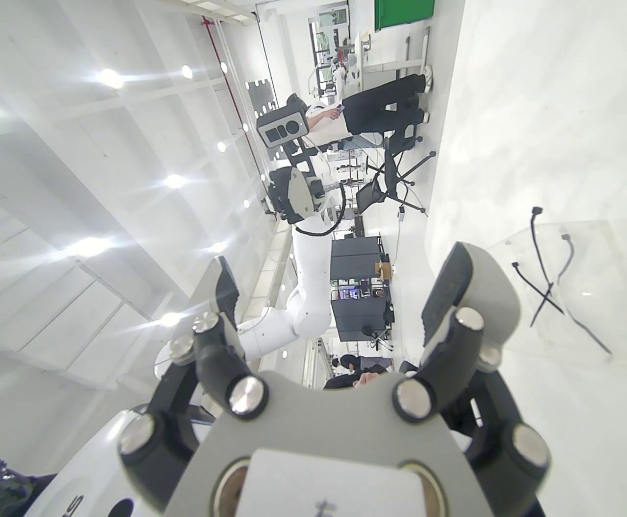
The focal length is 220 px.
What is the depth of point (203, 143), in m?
4.429
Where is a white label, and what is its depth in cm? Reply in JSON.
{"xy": [284, 483], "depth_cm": 4.4}
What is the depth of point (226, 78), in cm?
537.7
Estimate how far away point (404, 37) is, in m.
2.529
